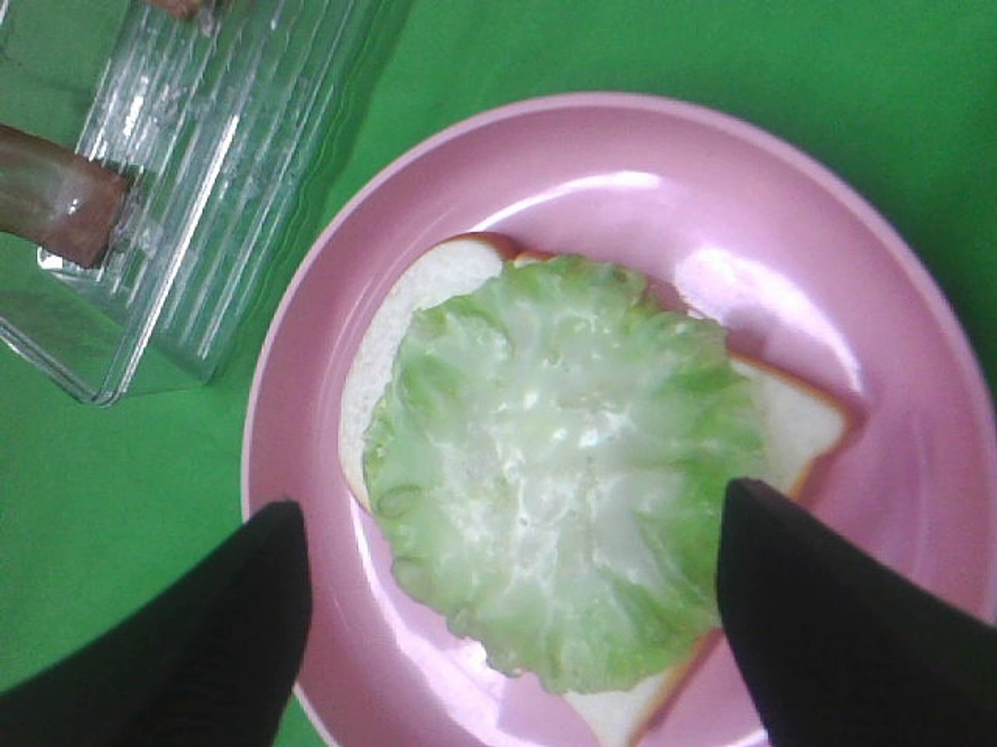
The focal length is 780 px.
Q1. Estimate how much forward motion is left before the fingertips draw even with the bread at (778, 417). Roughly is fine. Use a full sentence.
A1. Measured along the approach axis, the fingertips are short of the bread at (778, 417) by 7 centimetres.

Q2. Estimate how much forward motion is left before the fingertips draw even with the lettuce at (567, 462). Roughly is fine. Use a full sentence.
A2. Measured along the approach axis, the fingertips are short of the lettuce at (567, 462) by 9 centimetres.

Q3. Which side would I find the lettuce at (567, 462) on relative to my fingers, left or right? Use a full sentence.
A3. To bring the tool in line with the lettuce at (567, 462), nudge it right.

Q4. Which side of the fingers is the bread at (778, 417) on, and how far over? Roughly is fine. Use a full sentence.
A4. The left/right gap between the gripper fingers and the bread at (778, 417) measures 7 centimetres right.

